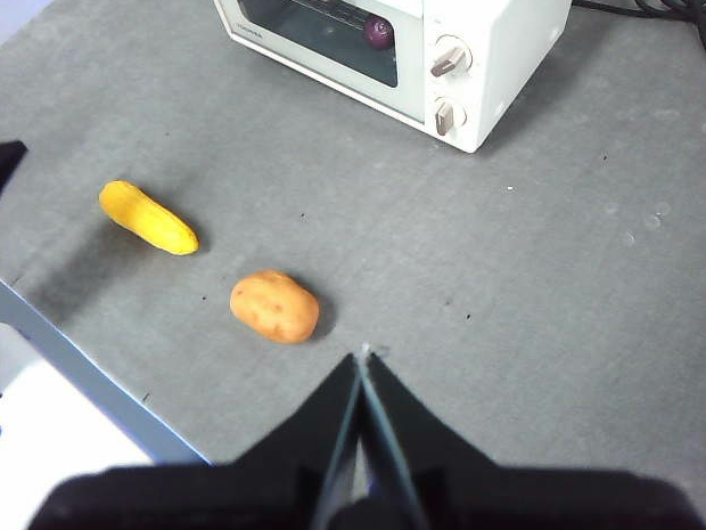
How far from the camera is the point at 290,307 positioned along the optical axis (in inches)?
18.94

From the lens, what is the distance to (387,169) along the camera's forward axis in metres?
0.59

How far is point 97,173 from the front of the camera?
637mm

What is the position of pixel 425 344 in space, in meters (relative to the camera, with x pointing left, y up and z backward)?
(-0.071, -0.079, -0.504)

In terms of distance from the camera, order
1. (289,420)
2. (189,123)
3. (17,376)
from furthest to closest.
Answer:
(189,123), (17,376), (289,420)

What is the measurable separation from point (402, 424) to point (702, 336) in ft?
1.64

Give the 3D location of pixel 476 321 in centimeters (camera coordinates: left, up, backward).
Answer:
(-12.3, -5.7, -50.7)

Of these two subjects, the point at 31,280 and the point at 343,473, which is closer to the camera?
the point at 343,473

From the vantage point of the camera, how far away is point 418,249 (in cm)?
54.7

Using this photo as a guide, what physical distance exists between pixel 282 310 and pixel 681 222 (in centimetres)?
41.4

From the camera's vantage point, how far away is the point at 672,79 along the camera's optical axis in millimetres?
596

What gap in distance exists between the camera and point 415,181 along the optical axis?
58.1cm

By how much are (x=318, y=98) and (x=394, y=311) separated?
29.7 cm

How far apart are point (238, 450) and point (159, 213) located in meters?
0.26

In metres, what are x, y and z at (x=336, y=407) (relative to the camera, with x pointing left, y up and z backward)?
(0.003, -0.027, -0.098)

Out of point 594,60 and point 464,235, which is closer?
point 464,235

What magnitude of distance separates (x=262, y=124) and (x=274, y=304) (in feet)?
0.87

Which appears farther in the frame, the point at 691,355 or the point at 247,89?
the point at 247,89

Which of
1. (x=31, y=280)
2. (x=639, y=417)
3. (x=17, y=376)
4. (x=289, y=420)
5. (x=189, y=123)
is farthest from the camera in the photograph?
(x=189, y=123)

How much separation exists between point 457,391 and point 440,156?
0.877 ft

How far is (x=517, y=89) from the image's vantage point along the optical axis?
0.57m

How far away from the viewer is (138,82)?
69.0cm

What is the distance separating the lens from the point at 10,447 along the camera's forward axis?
1.674ft
